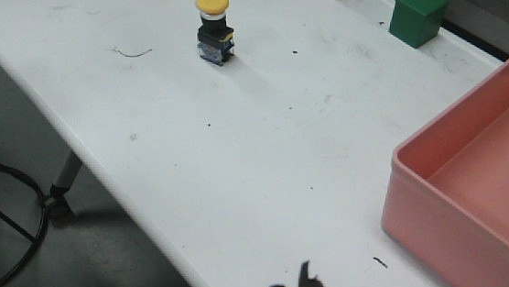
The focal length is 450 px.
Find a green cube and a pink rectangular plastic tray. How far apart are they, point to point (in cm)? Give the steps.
Green cube: at (417, 15), depth ≈ 56.2 cm
Pink rectangular plastic tray: at (485, 198), depth ≈ 45.3 cm
Difference across the image ≈ 22.9 cm
Depth difference = 56.2 - 45.3 = 10.9 cm
Straight-line distance = sqrt(difference across the image^2 + depth difference^2) = sqrt(22.9^2 + 10.9^2) = 25.4 cm
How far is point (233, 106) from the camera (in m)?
0.519
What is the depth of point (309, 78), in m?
0.554
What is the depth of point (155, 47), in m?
0.571
